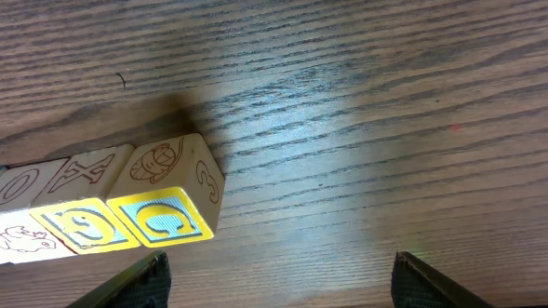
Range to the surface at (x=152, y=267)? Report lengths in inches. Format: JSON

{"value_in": 3.3}

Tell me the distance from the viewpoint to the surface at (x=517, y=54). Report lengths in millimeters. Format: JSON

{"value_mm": 100}

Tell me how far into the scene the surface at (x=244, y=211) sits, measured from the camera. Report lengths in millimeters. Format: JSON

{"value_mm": 152}

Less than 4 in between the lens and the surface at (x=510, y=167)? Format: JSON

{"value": false}

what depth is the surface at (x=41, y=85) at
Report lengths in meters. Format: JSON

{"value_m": 0.110}

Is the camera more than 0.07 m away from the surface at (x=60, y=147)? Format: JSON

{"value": true}

